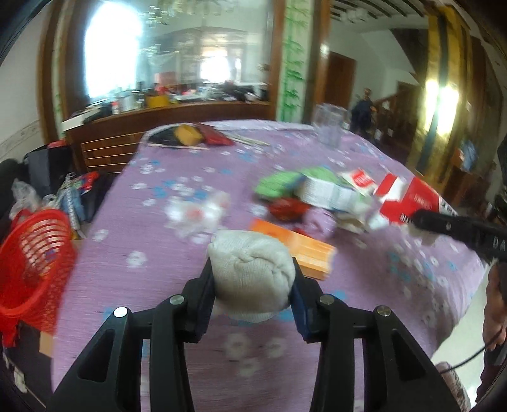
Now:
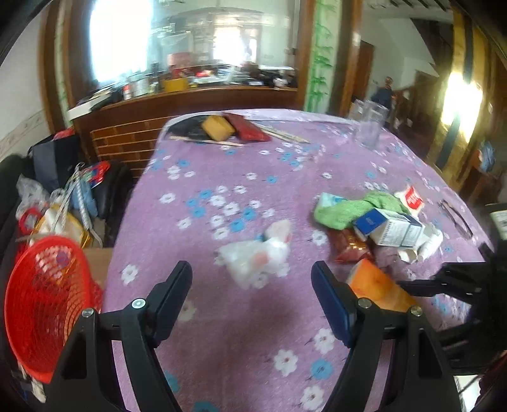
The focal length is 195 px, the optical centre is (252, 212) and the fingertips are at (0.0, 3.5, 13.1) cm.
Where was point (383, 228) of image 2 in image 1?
[304, 185]
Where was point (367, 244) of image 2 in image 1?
[296, 206]
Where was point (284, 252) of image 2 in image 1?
[219, 214]
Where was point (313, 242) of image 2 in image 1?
[251, 213]
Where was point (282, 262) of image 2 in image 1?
[218, 224]
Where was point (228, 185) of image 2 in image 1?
[189, 176]
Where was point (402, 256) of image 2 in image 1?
[349, 227]
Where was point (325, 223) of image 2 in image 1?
[261, 193]
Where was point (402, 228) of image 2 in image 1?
[327, 188]
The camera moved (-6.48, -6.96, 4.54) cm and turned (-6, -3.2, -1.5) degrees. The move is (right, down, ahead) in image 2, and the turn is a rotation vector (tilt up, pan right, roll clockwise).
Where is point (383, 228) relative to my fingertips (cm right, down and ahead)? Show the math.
Same point in image 1: (304, 185)
Lens distortion: too large to triangulate
Depth ~ 18.4 cm
Right of the camera ~ 14.9 cm
Down from the camera ~ 1.9 cm
Offset = (right, down, depth) - fingertips = (14.9, 1.9, 18.4) - (0.0, 3.5, 13.1) = (14.9, -1.6, 5.3) cm
Between the fingers? no
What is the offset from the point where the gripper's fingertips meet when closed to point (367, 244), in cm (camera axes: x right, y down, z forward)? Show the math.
Same point in image 1: (296, 206)
Lens distortion: too large to triangulate
Depth ~ 20.6 cm
Right of the camera ~ 14.0 cm
Down from the camera ~ 3.9 cm
Offset = (right, down, depth) - fingertips = (14.0, 3.9, 20.6) - (0.0, 3.5, 13.1) = (14.0, 0.4, 7.5) cm
Between the fingers? no
